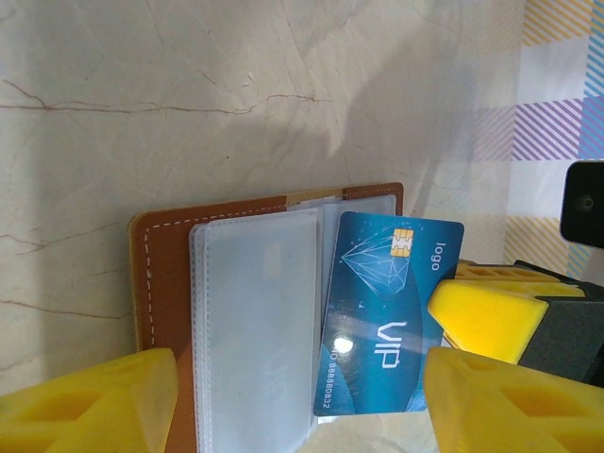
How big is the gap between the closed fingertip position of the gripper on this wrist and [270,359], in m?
0.033

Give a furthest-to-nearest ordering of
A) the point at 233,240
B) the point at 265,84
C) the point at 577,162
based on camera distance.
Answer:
the point at 577,162, the point at 265,84, the point at 233,240

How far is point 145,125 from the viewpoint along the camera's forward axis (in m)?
0.094

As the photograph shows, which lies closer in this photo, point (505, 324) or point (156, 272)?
point (156, 272)

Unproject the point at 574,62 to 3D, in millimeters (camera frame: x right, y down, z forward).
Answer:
(408, -243, 539)

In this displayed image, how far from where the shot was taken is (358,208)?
0.166 metres

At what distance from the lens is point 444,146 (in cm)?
28.2

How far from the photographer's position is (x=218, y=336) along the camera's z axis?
10.5 centimetres

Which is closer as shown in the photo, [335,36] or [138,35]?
[138,35]

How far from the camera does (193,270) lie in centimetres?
9.8

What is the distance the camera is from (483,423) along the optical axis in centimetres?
6.6

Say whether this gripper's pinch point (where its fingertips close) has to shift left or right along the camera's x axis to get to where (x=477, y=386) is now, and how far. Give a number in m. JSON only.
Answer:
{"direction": "right", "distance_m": 0.033}

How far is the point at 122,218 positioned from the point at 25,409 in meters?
0.044

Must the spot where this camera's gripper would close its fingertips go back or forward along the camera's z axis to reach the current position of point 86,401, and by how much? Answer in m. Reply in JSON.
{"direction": "back", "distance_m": 0.022}

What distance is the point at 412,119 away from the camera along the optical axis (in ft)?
0.754

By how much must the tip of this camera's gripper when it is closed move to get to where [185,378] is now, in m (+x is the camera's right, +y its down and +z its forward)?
(-0.031, 0.006, 0.007)

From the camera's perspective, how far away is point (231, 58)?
0.114 meters

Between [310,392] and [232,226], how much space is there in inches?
3.12

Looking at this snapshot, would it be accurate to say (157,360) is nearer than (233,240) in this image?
Yes

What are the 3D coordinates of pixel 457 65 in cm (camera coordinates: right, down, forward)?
(12.8, -12.9, 29.3)

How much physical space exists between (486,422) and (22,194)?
99 mm

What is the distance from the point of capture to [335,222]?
0.149 metres

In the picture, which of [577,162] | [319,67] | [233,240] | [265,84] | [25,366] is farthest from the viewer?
[577,162]

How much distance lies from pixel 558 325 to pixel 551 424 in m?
0.097

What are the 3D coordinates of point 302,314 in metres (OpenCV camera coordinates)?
(0.002, 0.032, 0.135)

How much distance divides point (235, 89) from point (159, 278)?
63 mm

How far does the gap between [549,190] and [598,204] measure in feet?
1.495
